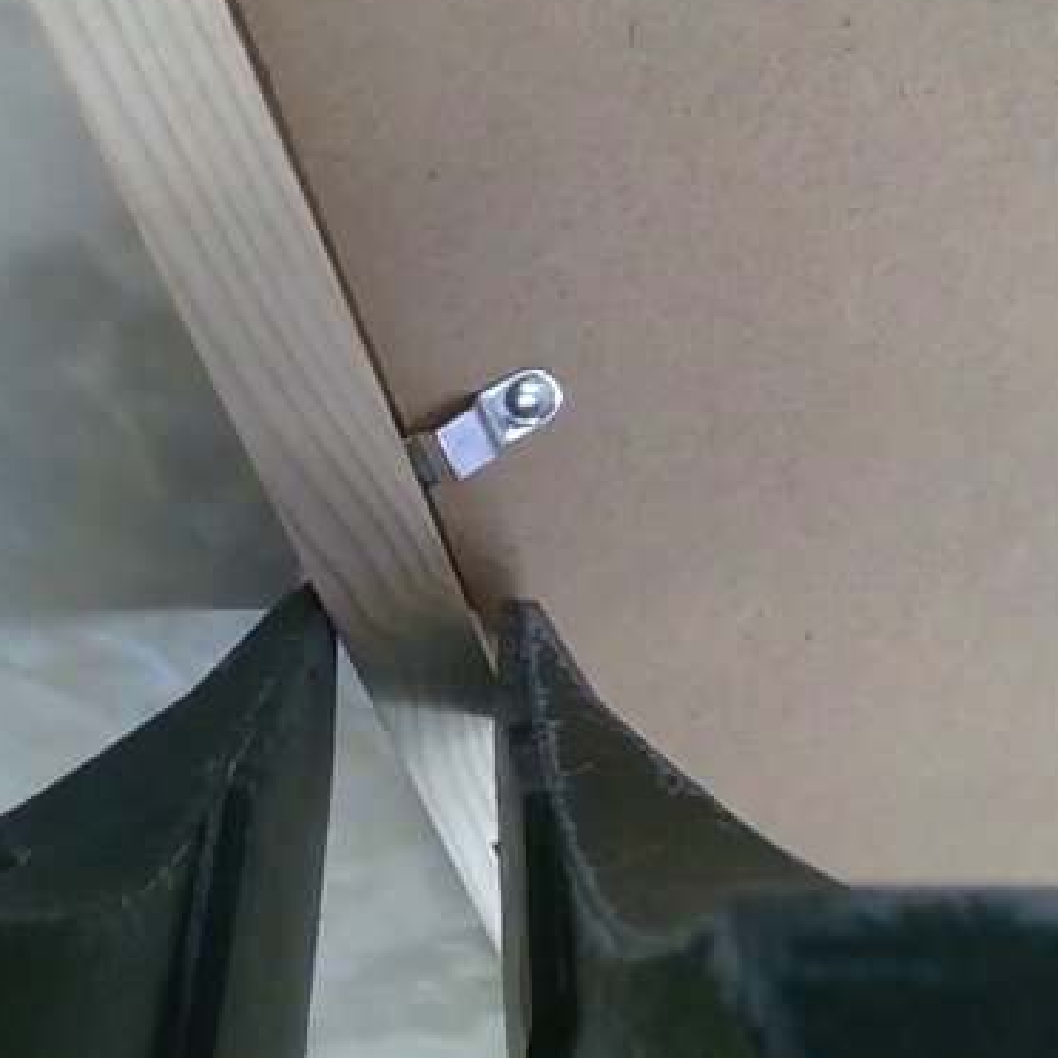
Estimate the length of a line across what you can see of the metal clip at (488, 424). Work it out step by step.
Real span: about 1.9 cm
Endpoints: (416, 472), (556, 380)
Span in pixels = sqrt((556 - 416)^2 + (472 - 380)^2) = 168 px
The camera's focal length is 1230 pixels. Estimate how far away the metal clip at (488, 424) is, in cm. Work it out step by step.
Depth = focal length * real span / span in pixels = 1230 * 1.9 / 168 = 13.9 cm
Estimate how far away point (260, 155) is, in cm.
11.3
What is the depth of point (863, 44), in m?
0.128
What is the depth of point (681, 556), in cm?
15.5
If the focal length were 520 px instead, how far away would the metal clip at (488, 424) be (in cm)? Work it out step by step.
Depth = focal length * real span / span in pixels = 520 * 1.9 / 168 = 5.9 cm
